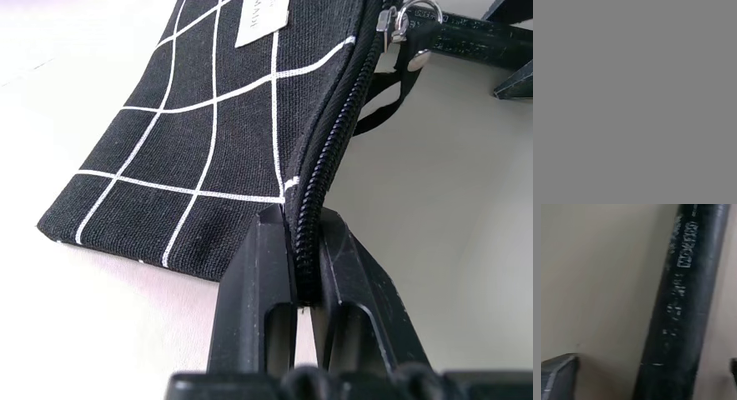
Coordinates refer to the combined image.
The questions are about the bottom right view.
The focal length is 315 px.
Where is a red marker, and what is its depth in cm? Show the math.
Location: (680, 314)
Endpoints: (648, 332), (703, 343)
Size in pixels = √((703 - 648)² + (343 - 332)²) = 56 px
Actual size ≈ 1.7 cm
Depth = focal length · actual size / size in pixels = 315 · 1.7 / 56 = 9.6 cm
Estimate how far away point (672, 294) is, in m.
0.096
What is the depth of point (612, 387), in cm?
10.6
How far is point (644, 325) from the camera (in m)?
0.110
